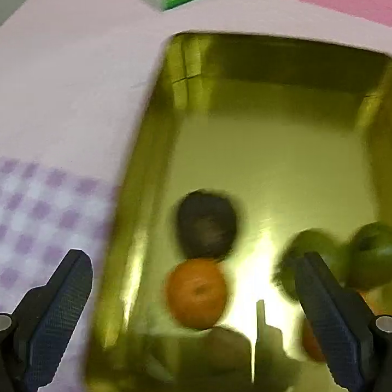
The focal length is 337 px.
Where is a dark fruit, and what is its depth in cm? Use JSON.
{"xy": [207, 229], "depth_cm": 17.4}
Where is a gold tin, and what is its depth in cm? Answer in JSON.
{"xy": [130, 232], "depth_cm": 18.2}
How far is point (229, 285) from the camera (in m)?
0.161
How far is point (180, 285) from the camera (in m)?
0.158
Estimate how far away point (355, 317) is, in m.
0.073
